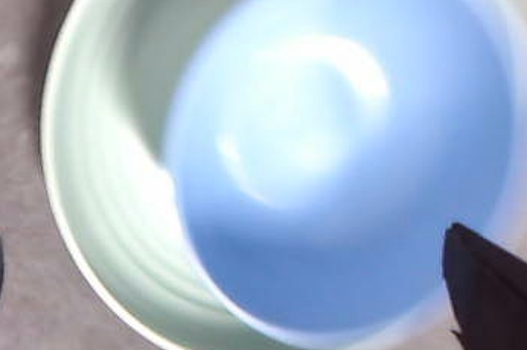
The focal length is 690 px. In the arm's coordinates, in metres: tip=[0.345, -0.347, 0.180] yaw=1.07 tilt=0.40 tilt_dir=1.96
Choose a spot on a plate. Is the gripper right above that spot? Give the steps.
Plate: pixel (114, 72)
Spot straight below the gripper: (131, 138)
Offset right in the picture ≈ -0.006 m
Offset up in the picture ≈ 0.026 m
Picture right, in the arm's axes = (cos(yaw), sin(yaw)) = (cos(1.07), sin(1.07)) = (0.480, 0.877)
Picture up, in the arm's axes = (-sin(yaw), cos(yaw)) = (-0.877, 0.480)
Move = offset right × picture right + offset up × picture up = -0.006 × (0.480, 0.877) + 0.026 × (-0.877, 0.480) = (-0.026, 0.007) m
Target = tip + move = (0.345, -0.347) + (-0.026, 0.007) = (0.319, -0.340) m
Length of the move = √((-0.026)² + 0.007²) = 0.027 m
Lined up (within 0.02 m)? 0.027 ≥ 0.02, so no
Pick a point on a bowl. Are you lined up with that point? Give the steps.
Bowl: pixel (338, 140)
Spot straight below the gripper: (131, 138)
Offset right in the picture ≈ 0.088 m
Offset up in the picture ≈ -0.005 m
Picture right, in the arm's axes = (cos(yaw), sin(yaw)) = (cos(1.07), sin(1.07)) = (0.480, 0.877)
Picture up, in the arm's axes = (-sin(yaw), cos(yaw)) = (-0.877, 0.480)
Move = offset right × picture right + offset up × picture up = 0.088 × (0.480, 0.877) + (-0.005) × (-0.877, 0.480) = (0.047, 0.075) m
Target = tip + move = (0.345, -0.347) + (0.047, 0.075) = (0.392, -0.272) m
Length of the move = √(0.047² + 0.075²) = 0.089 m
Lined up (within 0.02 m)? 0.089 ≥ 0.02, so no
